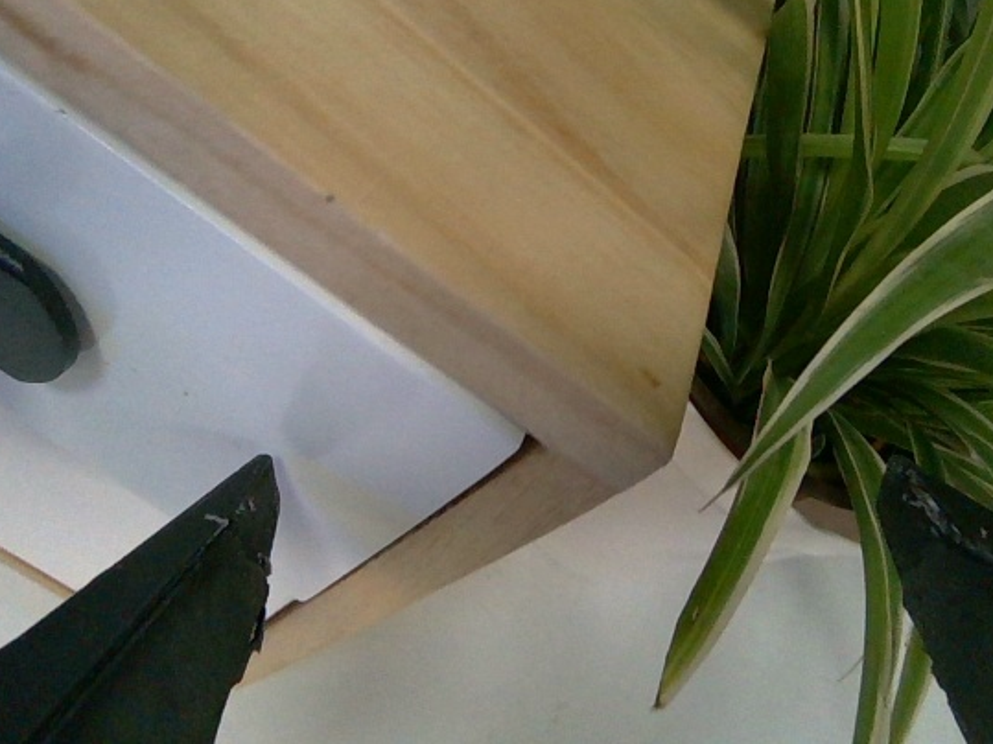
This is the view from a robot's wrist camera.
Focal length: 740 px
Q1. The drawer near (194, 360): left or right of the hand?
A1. Left.

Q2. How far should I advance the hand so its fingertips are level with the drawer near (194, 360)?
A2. Roughly 0.006 meters.

